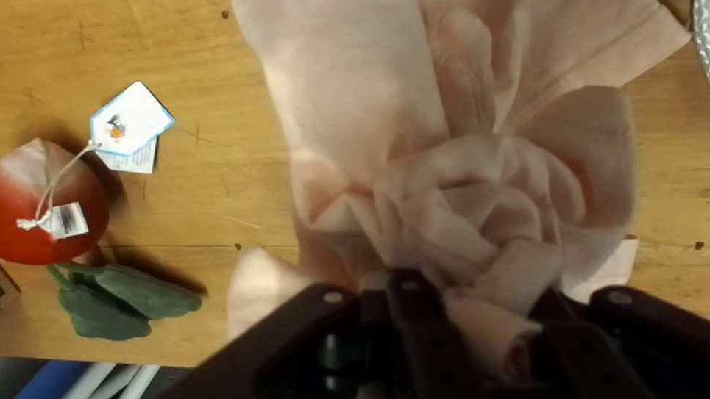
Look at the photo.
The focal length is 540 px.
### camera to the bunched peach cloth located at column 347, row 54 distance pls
approximately 0.164 m

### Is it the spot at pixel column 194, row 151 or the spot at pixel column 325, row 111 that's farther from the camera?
the spot at pixel column 194, row 151

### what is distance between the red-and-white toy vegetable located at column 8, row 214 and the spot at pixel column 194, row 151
approximately 0.111 m

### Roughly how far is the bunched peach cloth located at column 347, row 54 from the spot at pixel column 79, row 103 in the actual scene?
approximately 0.246 m

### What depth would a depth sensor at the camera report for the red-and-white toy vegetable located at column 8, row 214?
approximately 0.309 m

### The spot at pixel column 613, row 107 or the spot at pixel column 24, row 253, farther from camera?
the spot at pixel column 24, row 253

